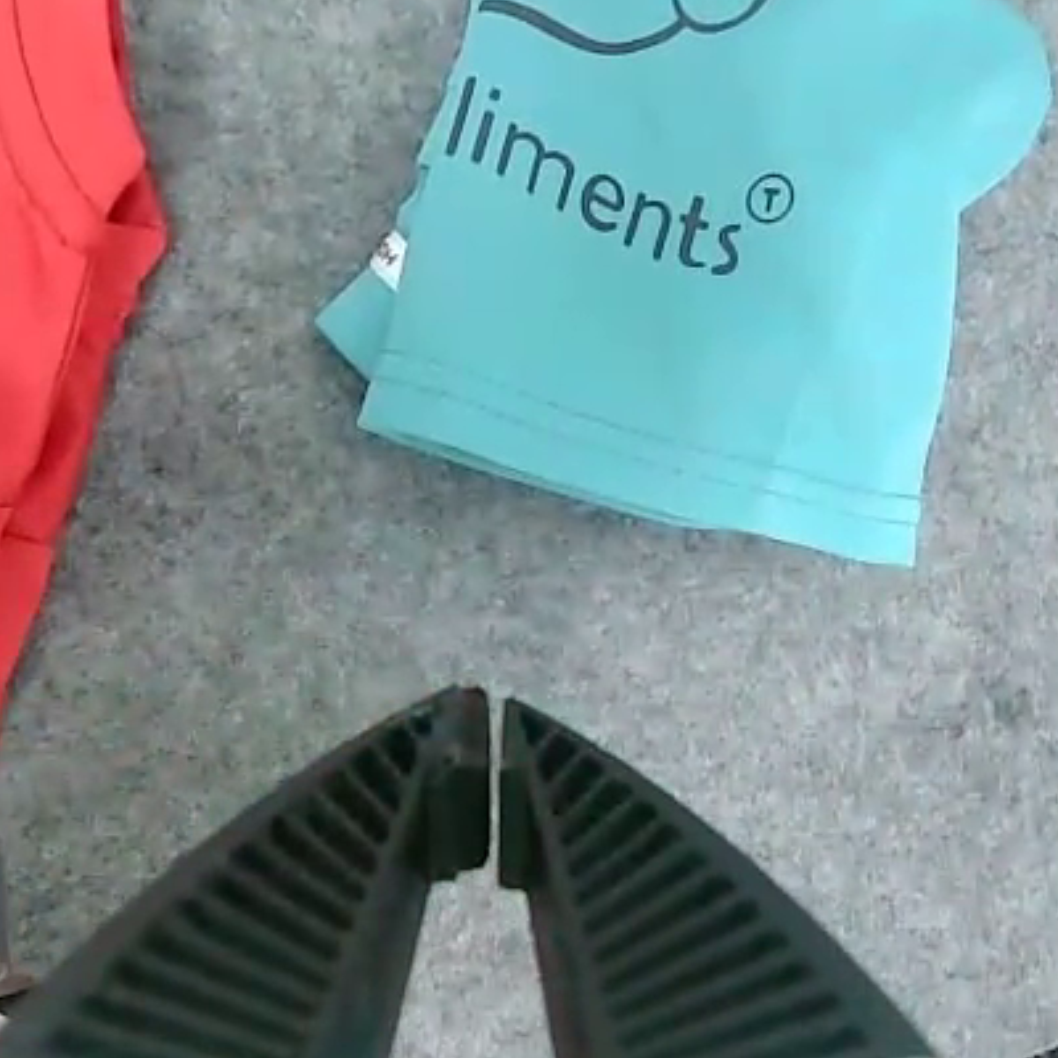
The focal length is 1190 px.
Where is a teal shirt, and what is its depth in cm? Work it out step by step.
Pixel: (733, 292)
Opposite edges: (438, 118), (955, 272)
Apparent span = sqrt((955 - 438)^2 + (272 - 118)^2) = 539 px
Physical span ≈ 13.0 cm
Depth = focal length * physical span / apparent span = 1190 * 13.0 / 539 = 28.7 cm
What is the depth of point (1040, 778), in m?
0.35
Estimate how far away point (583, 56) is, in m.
0.28
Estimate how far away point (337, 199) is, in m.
0.28
